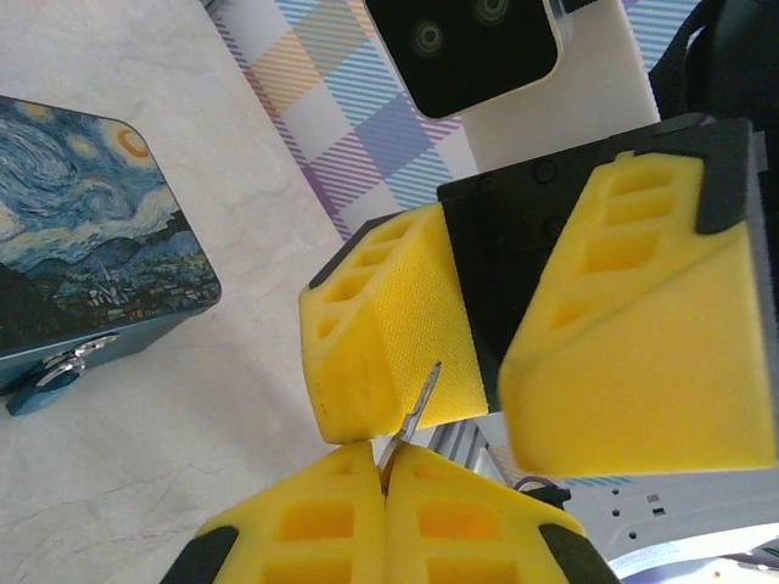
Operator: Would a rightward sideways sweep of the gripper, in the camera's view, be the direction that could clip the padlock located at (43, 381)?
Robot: No
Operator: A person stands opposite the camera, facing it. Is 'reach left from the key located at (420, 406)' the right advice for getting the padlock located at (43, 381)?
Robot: No
